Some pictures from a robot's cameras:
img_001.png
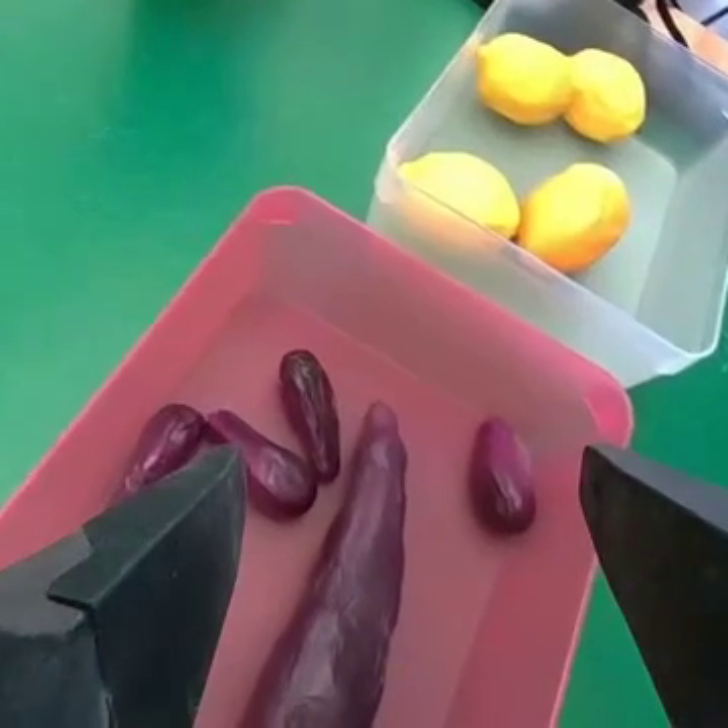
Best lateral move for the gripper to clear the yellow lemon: left.
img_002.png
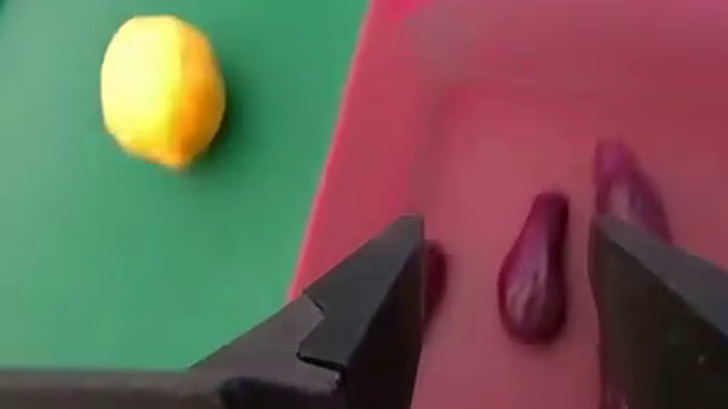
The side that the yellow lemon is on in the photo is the left.
